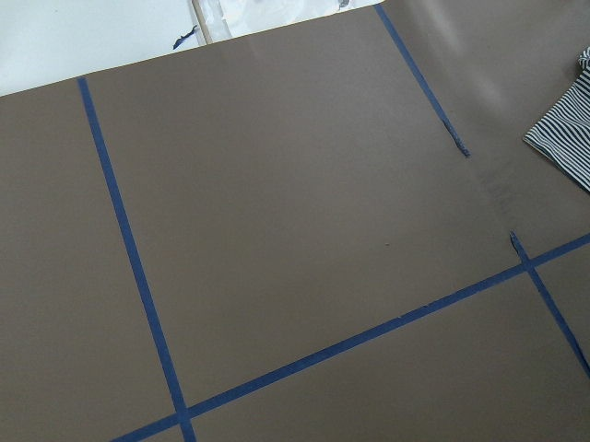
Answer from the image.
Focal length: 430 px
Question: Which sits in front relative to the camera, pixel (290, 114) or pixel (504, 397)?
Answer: pixel (504, 397)

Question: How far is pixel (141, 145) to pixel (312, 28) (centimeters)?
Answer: approximately 27.6 centimeters

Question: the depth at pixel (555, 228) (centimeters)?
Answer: approximately 50.7 centimeters

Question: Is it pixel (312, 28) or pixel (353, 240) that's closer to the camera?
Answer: pixel (353, 240)

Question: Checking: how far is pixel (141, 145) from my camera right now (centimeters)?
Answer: approximately 49.0 centimeters

